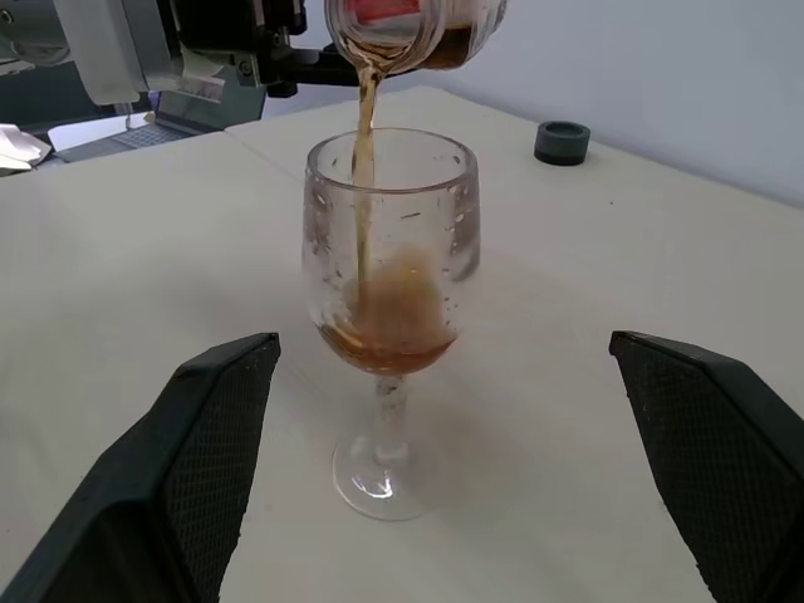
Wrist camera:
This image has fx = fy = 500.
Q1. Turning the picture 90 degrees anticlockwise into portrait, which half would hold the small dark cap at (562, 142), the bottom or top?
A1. Top.

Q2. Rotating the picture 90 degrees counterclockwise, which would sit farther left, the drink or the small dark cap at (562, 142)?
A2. The small dark cap.

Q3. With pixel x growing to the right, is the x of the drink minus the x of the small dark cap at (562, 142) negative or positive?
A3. Negative.

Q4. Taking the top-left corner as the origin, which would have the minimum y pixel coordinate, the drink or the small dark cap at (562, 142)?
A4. The small dark cap.

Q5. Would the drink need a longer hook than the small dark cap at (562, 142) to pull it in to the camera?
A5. No.

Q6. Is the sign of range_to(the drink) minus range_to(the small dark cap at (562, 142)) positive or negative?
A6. Negative.

